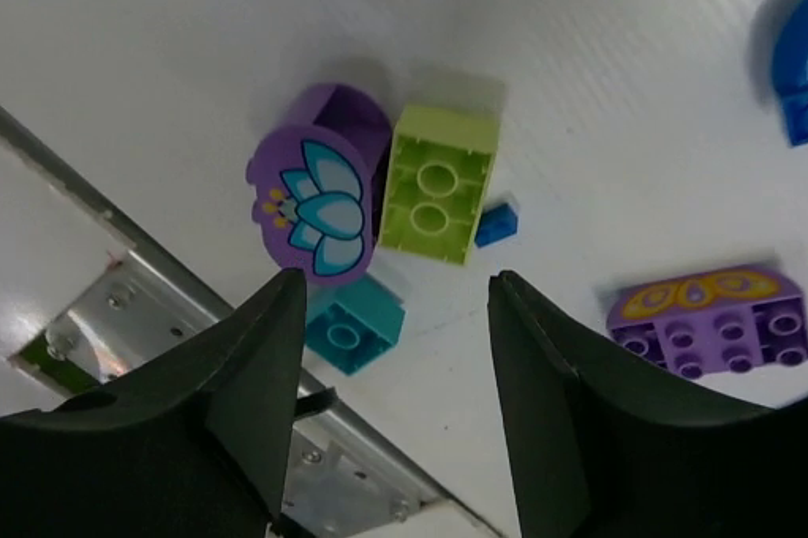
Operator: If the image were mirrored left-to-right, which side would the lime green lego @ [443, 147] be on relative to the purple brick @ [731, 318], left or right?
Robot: Right.
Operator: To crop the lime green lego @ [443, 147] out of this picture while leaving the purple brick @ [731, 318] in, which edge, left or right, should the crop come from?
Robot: Left.
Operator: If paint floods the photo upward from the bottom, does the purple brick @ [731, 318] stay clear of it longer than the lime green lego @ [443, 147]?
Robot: No.
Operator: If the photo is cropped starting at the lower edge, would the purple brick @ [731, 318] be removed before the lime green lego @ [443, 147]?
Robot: Yes.
